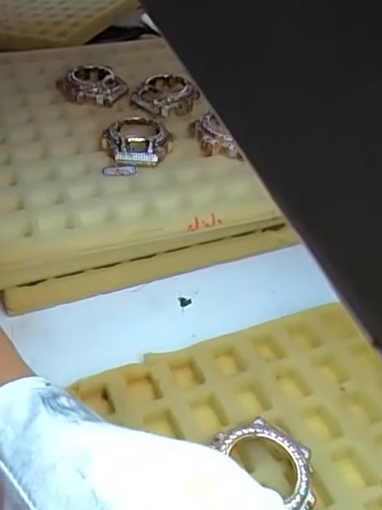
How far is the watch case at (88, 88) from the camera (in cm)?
42.7
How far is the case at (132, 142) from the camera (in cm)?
37.0
